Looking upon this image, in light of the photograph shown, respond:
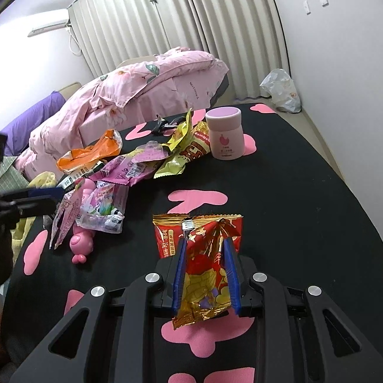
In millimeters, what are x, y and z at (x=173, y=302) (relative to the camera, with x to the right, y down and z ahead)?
(-8, 46, 66)

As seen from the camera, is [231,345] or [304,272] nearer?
[231,345]

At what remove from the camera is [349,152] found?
1.977ft

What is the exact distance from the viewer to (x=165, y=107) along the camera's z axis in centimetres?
56.5

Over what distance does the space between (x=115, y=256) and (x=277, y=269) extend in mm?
160

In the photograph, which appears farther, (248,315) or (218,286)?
(218,286)

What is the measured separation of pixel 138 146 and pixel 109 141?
0.065 metres

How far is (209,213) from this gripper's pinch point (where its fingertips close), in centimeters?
6.6

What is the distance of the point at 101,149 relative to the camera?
31.0 cm

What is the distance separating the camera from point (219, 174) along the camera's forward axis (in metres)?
0.235

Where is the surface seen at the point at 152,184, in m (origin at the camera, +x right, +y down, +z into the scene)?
(-0.056, -0.010, 0.253)

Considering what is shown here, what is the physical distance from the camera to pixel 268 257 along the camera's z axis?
13.7 cm

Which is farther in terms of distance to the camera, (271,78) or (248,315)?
(271,78)

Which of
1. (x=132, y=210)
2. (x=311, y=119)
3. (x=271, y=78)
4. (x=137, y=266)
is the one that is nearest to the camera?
(x=137, y=266)

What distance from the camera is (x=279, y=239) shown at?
0.147 metres

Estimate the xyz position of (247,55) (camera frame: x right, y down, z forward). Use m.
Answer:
(0.604, -1.572, 1.582)

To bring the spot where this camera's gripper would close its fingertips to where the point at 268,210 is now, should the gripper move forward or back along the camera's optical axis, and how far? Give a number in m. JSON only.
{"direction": "forward", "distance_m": 0.046}

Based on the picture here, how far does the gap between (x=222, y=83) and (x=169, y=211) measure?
1.469 meters

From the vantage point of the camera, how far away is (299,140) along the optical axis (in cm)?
25.9

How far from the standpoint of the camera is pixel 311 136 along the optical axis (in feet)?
3.445

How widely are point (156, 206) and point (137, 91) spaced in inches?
17.45

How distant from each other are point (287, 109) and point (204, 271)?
69.34 inches

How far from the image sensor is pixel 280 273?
12.4 centimetres

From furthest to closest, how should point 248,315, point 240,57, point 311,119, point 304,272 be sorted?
point 240,57, point 311,119, point 304,272, point 248,315

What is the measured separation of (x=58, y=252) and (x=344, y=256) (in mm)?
334

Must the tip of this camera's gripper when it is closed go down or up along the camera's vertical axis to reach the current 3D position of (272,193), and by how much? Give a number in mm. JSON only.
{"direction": "up", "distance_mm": 39}

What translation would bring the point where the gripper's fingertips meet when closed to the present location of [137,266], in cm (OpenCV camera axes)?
(-6.4, 3.1, 3.4)
